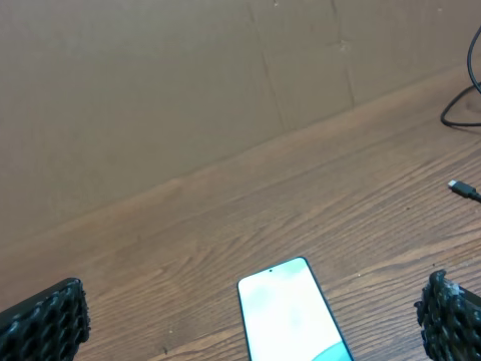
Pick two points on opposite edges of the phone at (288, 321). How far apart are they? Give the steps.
Real size: about 7.4 cm
Endpoints: (247, 337), (329, 307)
Size in the image = sqrt((329 - 247)^2 + (337 - 307)^2) = 87 px
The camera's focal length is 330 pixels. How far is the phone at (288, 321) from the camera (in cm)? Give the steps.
Depth = focal length * real size / size in the image = 330 * 7.4 / 87 = 28.1 cm
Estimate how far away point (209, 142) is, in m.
0.619
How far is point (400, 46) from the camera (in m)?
0.612
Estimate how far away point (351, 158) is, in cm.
47.7
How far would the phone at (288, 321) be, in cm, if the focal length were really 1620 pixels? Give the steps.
Depth = focal length * real size / size in the image = 1620 * 7.4 / 87 = 137.8 cm
